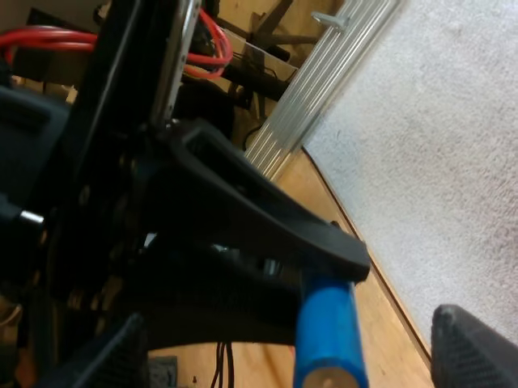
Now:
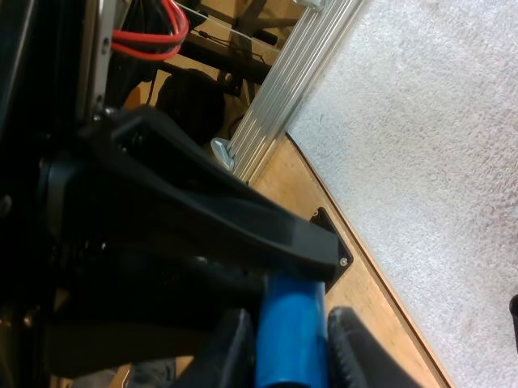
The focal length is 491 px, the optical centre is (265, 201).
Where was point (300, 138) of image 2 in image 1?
[316, 153]
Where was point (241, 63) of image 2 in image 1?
[254, 76]
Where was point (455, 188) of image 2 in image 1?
[470, 209]
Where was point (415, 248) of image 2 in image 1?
[428, 266]
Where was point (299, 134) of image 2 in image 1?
[315, 149]
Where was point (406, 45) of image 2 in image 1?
[427, 68]
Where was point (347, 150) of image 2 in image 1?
[363, 167]
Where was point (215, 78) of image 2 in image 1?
[226, 90]
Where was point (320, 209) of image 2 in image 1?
[333, 223]
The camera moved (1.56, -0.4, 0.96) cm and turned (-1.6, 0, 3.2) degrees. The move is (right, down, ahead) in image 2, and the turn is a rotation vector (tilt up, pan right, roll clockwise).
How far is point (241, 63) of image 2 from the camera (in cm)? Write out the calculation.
In image 1: (254, 76)
Lens distortion: small
With the camera's turn undone = (254, 76) rotated by (1.6, 0, -3.2) degrees = (247, 62)
Parallax in x = 247 − 241 = 6 px, too small to triangulate
Estimated depth ≈ 171.0 cm
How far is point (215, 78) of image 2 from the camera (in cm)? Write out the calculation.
In image 1: (226, 90)
Lens distortion: small
With the camera's turn undone = (226, 90) rotated by (1.6, 0, -3.2) degrees = (219, 78)
Parallax in x = 219 − 215 = 4 px, too small to triangulate
Estimated depth ≈ 214.3 cm
